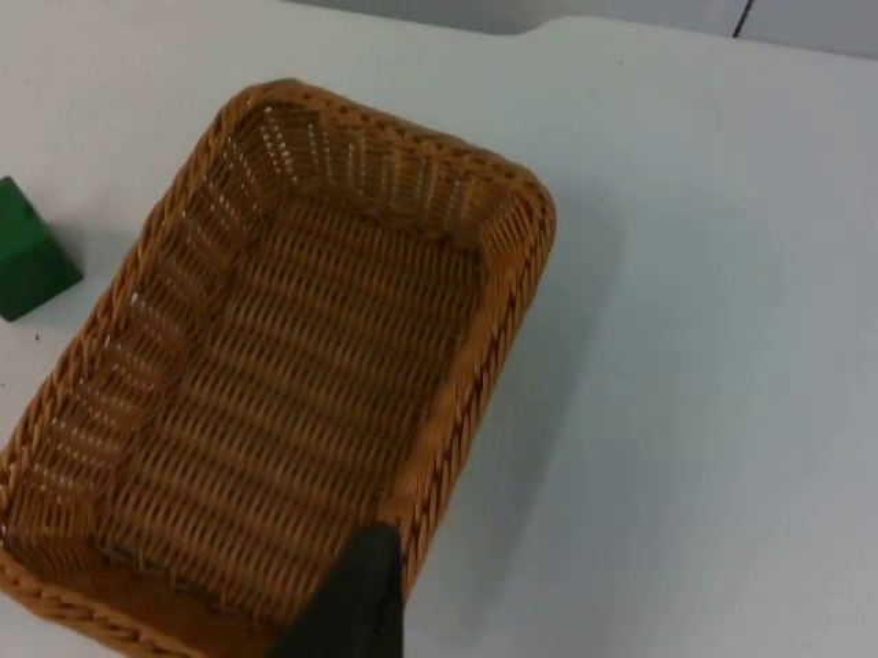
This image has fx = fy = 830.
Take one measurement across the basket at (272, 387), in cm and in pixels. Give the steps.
Real size ≈ 19.6 cm
Edge pixels: (92, 314), (461, 466)
Size in the image = √((461 − 92)² + (466 − 314)²) = 399 px
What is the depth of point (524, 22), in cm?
58.9
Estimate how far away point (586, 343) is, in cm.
48.1
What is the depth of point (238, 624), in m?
0.402
